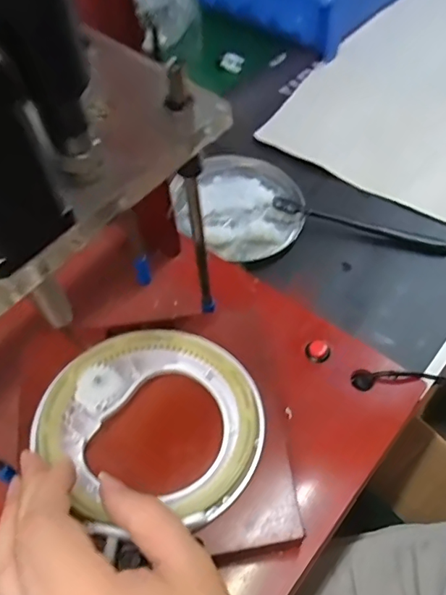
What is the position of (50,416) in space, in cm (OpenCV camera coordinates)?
(-10.2, 7.3, 30.3)

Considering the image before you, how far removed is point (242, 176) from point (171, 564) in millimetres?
404

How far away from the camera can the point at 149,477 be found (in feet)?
0.949

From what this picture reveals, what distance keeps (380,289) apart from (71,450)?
30.4 cm

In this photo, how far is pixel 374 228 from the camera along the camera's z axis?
1.612 feet

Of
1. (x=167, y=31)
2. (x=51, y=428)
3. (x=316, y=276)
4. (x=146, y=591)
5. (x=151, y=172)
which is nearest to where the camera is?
(x=146, y=591)

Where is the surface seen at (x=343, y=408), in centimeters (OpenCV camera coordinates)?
(9.4, 8.7, 37.1)

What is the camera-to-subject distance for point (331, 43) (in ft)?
2.119

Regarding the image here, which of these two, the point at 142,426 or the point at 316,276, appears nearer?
the point at 142,426

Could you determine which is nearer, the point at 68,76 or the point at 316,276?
the point at 68,76

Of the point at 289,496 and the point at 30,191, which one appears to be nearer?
the point at 30,191

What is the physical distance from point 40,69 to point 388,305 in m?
0.338

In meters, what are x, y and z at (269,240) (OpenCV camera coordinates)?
(0.046, -0.048, 0.493)

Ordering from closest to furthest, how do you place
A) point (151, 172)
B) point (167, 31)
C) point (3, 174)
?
point (3, 174), point (151, 172), point (167, 31)

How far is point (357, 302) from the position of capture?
45.1cm

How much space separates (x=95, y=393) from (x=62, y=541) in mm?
108

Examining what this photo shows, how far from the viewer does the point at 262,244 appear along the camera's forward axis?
0.495m

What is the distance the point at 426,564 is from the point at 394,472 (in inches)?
15.12

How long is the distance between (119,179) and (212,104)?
0.057 m

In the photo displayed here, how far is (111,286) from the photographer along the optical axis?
0.405 m

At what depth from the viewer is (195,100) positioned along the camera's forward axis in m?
0.258

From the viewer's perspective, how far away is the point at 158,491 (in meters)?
0.282

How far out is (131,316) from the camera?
0.408m
